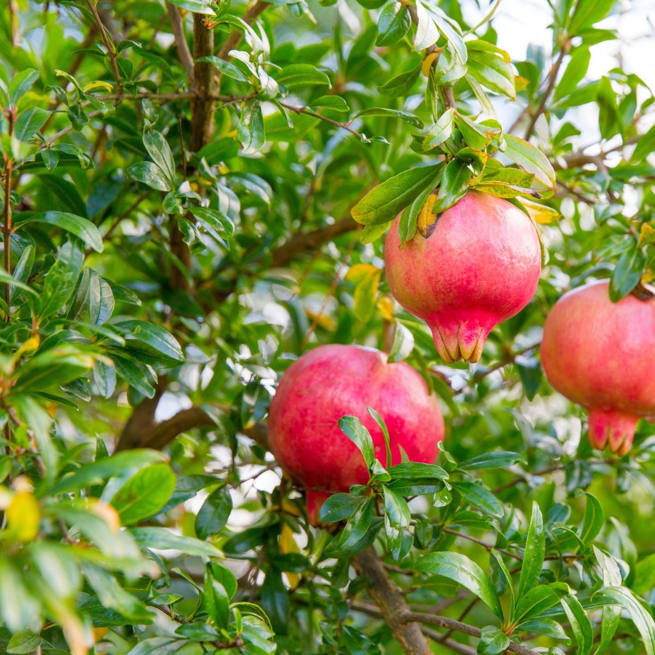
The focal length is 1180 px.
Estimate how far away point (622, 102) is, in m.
0.71
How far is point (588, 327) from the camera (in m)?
0.62
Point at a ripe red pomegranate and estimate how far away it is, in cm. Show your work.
Position in the image: (344, 396)
Edges: (269, 439), (434, 396)
Size in the image = √((434 − 269)² + (439 − 396)²) = 171 px
Actual size ≈ 8.8 cm
Distance from the camera = focal length × actual size / size in the image = 1180 × 8.8 / 171 = 60.7 cm
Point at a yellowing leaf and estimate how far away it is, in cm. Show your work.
Position in the image: (287, 549)
Edges: (285, 523), (294, 588)
Size in the image = √((294 − 285)² + (588 − 523)²) = 66 px
Actual size ≈ 3.8 cm
Distance from the camera = focal length × actual size / size in the image = 1180 × 3.8 / 66 = 67.9 cm
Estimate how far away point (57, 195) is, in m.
0.64
